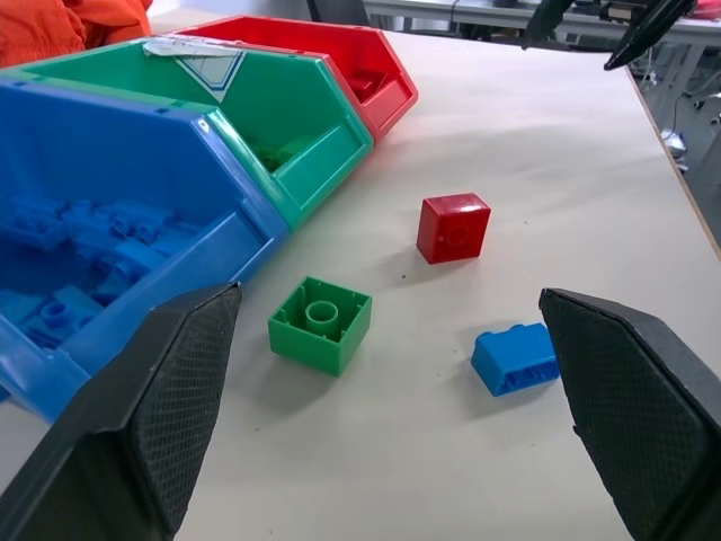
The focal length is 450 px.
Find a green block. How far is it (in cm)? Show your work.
Pixel: (320, 325)
Edges: (303, 361), (333, 285)
Size in the image = √((333 - 303)² + (361 - 285)²) = 82 px
Actual size ≈ 3.5 cm
Distance from the camera = focal length × actual size / size in the image = 450 × 3.5 / 82 = 19.2 cm
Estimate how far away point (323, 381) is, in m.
0.181
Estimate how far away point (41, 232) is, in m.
0.229
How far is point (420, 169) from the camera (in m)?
0.336
